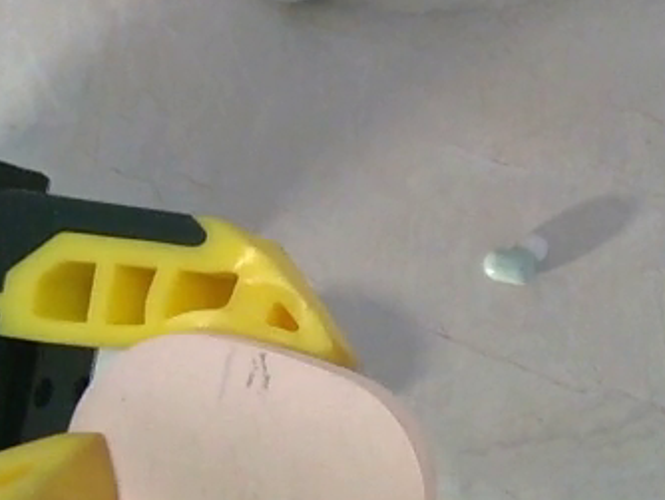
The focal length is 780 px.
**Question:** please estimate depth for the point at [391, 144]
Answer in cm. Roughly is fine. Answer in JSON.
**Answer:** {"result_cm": 36}

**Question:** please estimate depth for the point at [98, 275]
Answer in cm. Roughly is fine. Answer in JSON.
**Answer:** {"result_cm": 14}

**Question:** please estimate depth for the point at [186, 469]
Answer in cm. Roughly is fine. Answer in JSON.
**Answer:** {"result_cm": 13}

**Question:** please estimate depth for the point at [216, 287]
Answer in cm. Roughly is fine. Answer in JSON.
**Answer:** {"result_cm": 15}

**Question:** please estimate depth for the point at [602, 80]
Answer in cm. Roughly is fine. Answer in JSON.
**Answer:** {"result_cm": 34}

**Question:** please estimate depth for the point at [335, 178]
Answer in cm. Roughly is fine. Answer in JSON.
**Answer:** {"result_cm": 37}

